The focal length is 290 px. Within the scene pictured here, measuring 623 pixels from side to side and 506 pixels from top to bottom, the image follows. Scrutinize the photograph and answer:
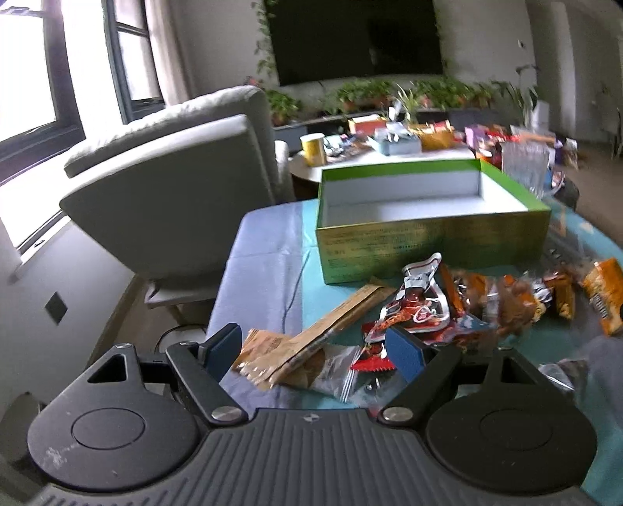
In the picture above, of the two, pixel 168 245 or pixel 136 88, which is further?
pixel 136 88

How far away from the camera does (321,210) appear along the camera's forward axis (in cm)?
35.8

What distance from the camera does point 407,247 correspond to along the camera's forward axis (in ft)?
0.911

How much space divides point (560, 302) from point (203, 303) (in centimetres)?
115.6

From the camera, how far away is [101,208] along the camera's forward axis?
1.919ft

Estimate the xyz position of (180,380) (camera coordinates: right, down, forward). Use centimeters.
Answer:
(-3.9, 3.6, 7.5)

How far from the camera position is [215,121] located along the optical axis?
0.582 metres

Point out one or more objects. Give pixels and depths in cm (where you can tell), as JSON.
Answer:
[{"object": "clear wrapper", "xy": [331, 370]}, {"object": "tan packet", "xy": [312, 339], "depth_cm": 22.8}, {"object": "table", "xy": [265, 241], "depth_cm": 42.0}, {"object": "red packet", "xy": [417, 308], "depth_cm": 23.1}]

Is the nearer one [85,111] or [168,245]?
[168,245]

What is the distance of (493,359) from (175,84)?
2.484m

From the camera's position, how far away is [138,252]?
0.771 m

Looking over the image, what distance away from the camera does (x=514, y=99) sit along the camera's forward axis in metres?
2.199

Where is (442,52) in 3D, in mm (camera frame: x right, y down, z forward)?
(1278, -2031, 2081)

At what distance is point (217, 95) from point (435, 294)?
0.641 metres

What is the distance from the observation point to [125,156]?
1.731ft

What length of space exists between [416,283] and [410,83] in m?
2.761

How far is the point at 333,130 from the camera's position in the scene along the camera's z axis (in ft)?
7.546

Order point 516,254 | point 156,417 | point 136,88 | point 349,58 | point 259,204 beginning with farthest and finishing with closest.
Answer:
point 349,58
point 136,88
point 259,204
point 516,254
point 156,417
